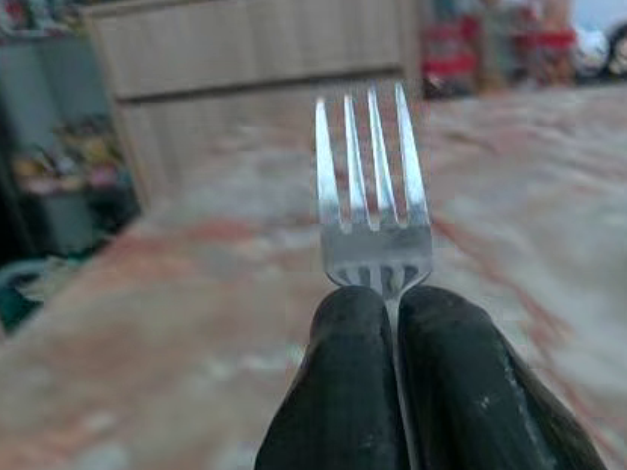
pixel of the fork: (x=376, y=248)
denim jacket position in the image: can't see any denim jacket
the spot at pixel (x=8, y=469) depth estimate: 278 millimeters
